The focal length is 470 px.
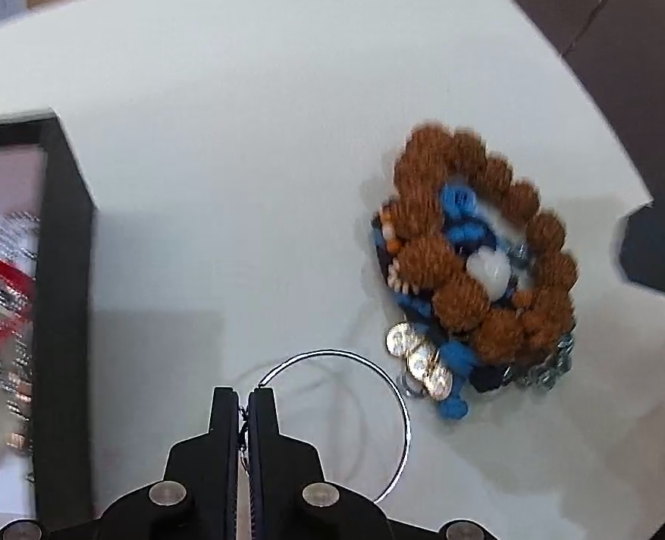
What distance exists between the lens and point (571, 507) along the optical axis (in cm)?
15.8

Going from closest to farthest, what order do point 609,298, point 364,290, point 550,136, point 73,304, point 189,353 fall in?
point 73,304, point 189,353, point 364,290, point 609,298, point 550,136

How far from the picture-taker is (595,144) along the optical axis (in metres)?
0.225

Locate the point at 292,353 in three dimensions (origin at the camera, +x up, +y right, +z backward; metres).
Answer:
(-0.028, -0.013, -0.155)

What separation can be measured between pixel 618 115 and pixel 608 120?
0.021 metres

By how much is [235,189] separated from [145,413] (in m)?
0.087

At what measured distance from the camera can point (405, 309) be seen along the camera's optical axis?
16.4 cm

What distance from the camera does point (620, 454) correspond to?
0.170 metres

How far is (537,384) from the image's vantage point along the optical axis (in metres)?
0.171

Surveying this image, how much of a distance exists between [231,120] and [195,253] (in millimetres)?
60

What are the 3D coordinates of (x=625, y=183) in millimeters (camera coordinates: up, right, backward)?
(47, 168, -222)

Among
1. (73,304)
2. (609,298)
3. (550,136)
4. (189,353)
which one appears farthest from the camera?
(550,136)

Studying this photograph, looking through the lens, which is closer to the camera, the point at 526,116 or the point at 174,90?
the point at 174,90

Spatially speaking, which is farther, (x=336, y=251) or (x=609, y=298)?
(x=609, y=298)

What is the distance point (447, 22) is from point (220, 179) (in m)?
0.164

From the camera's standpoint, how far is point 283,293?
0.528 ft

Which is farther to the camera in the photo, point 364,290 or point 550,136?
point 550,136

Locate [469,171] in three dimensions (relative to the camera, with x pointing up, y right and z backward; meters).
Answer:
(0.039, 0.057, -0.181)

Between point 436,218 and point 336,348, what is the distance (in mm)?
55

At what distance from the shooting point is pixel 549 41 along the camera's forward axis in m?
0.573

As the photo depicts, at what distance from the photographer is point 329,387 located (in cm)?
15.4

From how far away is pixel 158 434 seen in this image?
0.135 metres

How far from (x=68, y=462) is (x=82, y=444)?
0.052 ft
